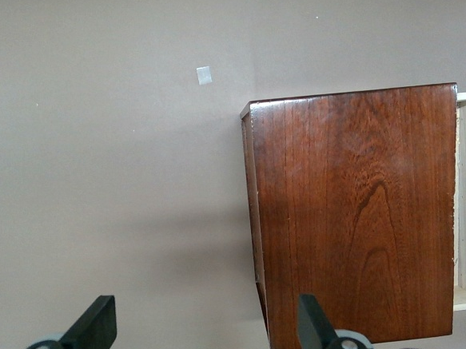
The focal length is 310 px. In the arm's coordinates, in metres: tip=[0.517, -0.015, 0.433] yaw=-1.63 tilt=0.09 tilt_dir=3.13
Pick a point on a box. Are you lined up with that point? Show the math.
Box: pixel (352, 214)
Where the gripper would land: (219, 178)
Error right in the picture ~ 0.173 m
Error up in the picture ~ -0.020 m
Picture right, in the arm's axes = (cos(yaw), sin(yaw)) = (cos(-1.63), sin(-1.63)) = (-0.059, -0.998)
Picture up, in the arm's axes = (-sin(yaw), cos(yaw)) = (0.998, -0.059)
Move = error right * picture right + error up * picture up = 0.173 * (-0.059, -0.998) + (-0.020) * (0.998, -0.059) = (-0.030, -0.171) m
Target = tip + move = (0.517, -0.015) + (-0.030, -0.171) = (0.487, -0.186) m
Distance to move = sqrt((-0.030)**2 + (-0.171)**2) = 0.174 m
Lined up (within 0.02 m)? 0.174 >= 0.02, so no
